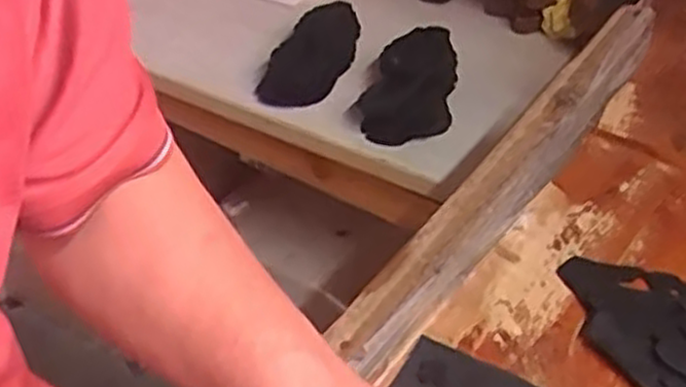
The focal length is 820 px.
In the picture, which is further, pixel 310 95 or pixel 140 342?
pixel 310 95

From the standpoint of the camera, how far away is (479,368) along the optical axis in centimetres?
45.7

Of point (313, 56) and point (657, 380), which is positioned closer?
point (657, 380)

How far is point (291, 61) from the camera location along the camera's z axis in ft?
3.437

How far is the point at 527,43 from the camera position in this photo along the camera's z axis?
3.955ft

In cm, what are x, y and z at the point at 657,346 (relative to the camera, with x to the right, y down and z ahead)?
(18.1, 8.8, 46.9)

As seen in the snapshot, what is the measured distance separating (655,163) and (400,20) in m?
0.734

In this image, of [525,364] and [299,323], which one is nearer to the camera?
[299,323]

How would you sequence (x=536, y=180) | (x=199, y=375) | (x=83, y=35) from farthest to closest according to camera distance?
(x=536, y=180)
(x=199, y=375)
(x=83, y=35)

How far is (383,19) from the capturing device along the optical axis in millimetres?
1304

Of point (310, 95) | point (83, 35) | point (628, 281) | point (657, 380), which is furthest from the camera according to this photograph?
point (310, 95)

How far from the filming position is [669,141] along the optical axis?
637mm

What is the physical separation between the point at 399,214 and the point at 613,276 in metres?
0.490

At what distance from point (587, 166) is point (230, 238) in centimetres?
32.4

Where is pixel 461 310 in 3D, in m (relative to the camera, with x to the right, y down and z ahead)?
(0.072, 0.071, 0.496)

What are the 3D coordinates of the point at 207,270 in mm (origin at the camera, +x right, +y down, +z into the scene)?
(-64, 36, 387)

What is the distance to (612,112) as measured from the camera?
68.3 cm

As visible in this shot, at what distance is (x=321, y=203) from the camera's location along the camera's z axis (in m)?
1.646

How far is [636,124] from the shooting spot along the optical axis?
0.679m

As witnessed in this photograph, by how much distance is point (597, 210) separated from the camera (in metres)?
0.576

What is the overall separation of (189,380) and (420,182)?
22.98 inches

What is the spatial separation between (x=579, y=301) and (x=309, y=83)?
1.968ft

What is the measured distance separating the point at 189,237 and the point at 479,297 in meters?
0.198
